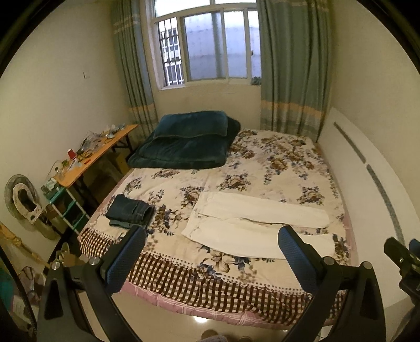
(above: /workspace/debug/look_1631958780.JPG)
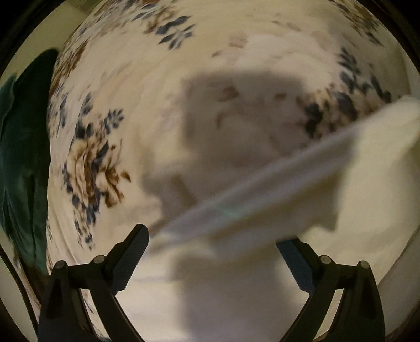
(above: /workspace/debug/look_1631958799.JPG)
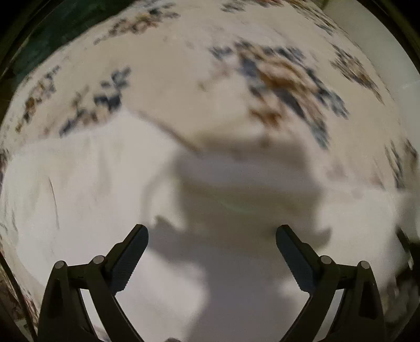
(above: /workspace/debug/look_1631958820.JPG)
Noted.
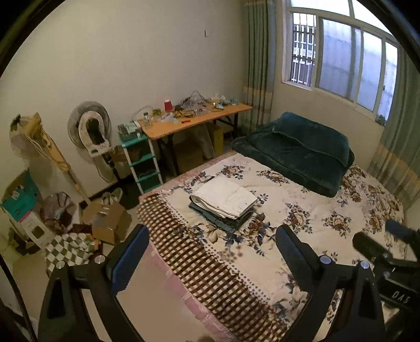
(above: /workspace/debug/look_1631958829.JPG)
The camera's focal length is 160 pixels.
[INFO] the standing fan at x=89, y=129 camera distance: 3.5 feet
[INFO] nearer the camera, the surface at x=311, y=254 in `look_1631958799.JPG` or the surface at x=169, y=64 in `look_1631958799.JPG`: The surface at x=311, y=254 in `look_1631958799.JPG`
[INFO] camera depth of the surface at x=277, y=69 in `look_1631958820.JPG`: 0.6 feet
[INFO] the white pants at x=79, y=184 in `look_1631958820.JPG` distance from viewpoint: 0.5 feet
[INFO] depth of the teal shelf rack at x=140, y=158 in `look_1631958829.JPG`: 4.5 feet
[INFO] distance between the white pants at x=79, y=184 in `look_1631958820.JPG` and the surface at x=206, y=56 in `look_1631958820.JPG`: 0.8 feet
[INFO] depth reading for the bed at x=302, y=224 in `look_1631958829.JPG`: 2.6 feet
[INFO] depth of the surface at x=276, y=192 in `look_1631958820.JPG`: 0.5 feet
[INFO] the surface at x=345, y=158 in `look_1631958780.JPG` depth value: 3.4 feet
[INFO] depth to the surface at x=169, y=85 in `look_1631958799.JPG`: 0.6 feet
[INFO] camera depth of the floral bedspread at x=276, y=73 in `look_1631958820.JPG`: 0.5 feet
